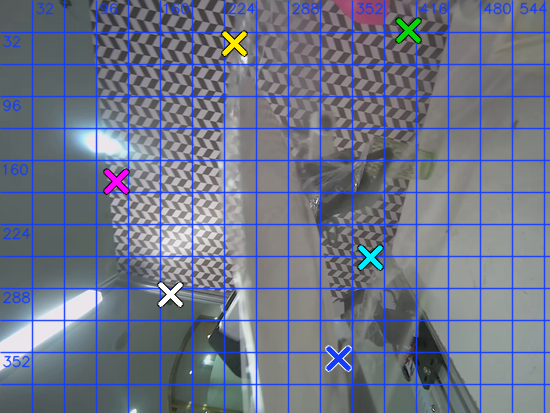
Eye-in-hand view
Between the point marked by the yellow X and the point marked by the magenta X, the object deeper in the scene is the point marked by the magenta X.
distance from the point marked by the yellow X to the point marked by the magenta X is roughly 49.9 centimeters
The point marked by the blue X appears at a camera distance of 7.8 centimeters.
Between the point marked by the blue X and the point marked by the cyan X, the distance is 64.2 centimeters.
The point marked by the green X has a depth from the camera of 49.6 centimeters.
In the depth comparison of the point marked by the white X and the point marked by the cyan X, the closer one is the point marked by the cyan X.
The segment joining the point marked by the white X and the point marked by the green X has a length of 95.9 centimeters.
